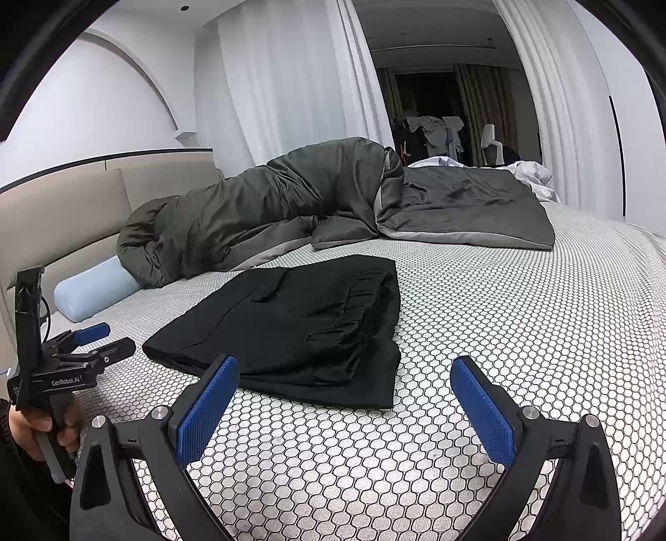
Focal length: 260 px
Relative to the camera, is point <326, 111> farther off than point <546, 305>?
Yes
Distance of point <421, 180> from the lens in cm?
94.9
How far into the scene is point <355, 103>, counting from the camera in cm?
185.8
Let me know the depth of point <489, 217>. Give it in cm.
60.2
Find the distance between point <355, 103> and point <546, 305>. Give it in cm.
225.8
Which has more distance from the camera: point <141, 301> or point <313, 361>?
point <141, 301>
Give the 3D distance separating point <313, 361> and point <489, 217>. Give it in cm.
62.6
